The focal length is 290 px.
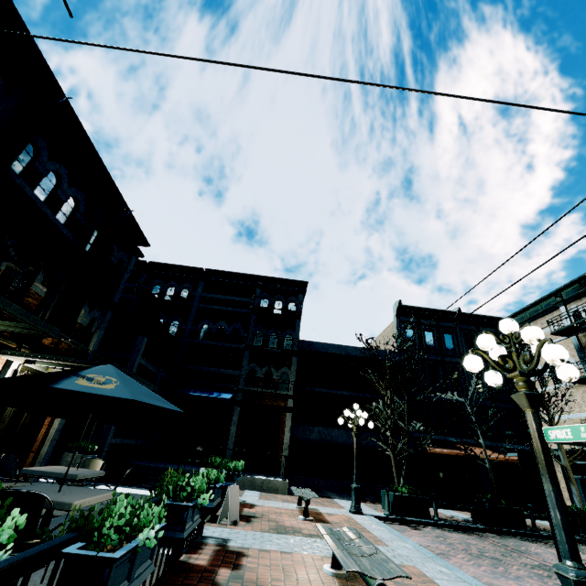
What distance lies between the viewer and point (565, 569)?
3023 millimetres

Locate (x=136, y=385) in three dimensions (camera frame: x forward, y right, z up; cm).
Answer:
(457, -244, -144)

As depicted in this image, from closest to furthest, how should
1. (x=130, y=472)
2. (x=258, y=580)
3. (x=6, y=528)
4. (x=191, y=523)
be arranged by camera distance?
(x=6, y=528), (x=191, y=523), (x=258, y=580), (x=130, y=472)

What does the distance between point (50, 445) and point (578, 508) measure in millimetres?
19743

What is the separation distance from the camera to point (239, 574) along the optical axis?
4344 millimetres

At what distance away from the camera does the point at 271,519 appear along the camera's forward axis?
8086 millimetres

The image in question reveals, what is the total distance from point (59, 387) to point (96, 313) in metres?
9.40

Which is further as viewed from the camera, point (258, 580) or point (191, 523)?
point (258, 580)

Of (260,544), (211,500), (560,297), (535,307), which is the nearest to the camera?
(211,500)

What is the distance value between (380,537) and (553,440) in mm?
6019

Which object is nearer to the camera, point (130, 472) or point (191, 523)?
point (191, 523)

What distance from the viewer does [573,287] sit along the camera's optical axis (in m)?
17.0

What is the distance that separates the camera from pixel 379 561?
361 centimetres

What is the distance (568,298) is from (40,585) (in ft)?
77.3

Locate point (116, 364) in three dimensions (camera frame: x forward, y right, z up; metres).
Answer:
(7.61, -4.58, -1.87)

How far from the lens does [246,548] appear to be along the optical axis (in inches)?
216

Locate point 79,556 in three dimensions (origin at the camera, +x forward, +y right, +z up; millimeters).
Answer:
(1649, -1204, -1482)

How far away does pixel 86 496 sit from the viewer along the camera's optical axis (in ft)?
13.0

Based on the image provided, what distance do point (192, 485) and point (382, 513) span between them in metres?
10.9

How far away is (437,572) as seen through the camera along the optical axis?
17.4 feet

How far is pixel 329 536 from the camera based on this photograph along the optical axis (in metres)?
4.46

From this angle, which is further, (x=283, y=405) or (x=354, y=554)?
(x=283, y=405)

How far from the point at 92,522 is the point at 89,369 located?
3220 millimetres
